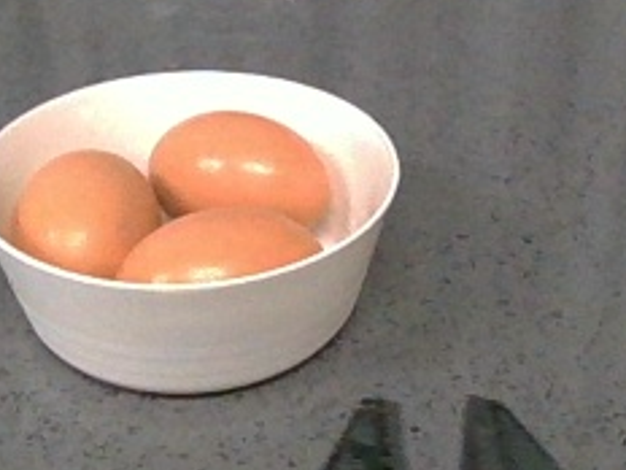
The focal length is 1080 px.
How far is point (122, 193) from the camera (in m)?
0.302
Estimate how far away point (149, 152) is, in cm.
34.6
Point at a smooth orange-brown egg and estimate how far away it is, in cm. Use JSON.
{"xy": [219, 160], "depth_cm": 32.3}
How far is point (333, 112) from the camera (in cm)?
33.7
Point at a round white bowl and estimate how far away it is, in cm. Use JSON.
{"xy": [176, 338], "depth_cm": 26.5}
